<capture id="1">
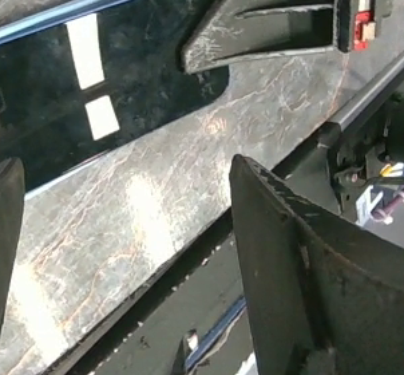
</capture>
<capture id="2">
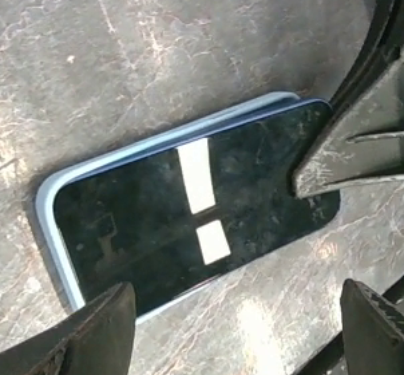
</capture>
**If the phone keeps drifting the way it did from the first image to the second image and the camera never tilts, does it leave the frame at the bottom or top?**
Bottom.

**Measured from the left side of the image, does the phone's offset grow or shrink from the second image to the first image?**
Shrink.

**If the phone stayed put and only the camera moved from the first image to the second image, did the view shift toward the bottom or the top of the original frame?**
The top.

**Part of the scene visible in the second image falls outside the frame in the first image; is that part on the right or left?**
Left.

